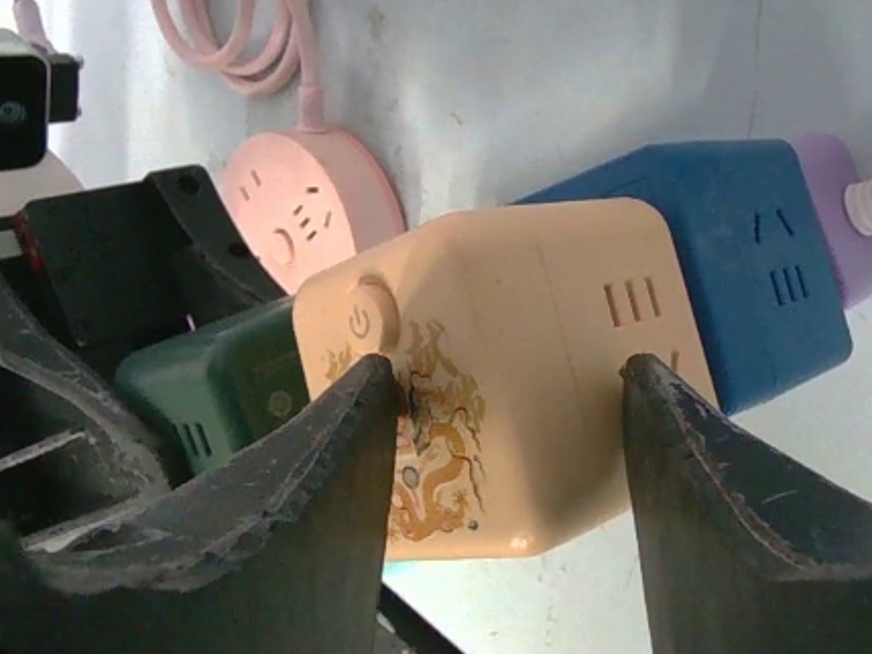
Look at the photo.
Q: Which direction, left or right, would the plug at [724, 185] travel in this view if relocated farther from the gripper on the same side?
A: right
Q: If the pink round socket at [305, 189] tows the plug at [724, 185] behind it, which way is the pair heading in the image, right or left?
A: left
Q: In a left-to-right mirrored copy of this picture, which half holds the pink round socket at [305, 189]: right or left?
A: right
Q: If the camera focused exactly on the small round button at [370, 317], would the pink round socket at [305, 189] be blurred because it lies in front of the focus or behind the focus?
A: behind the focus
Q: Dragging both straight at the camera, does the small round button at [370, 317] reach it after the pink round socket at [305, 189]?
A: no
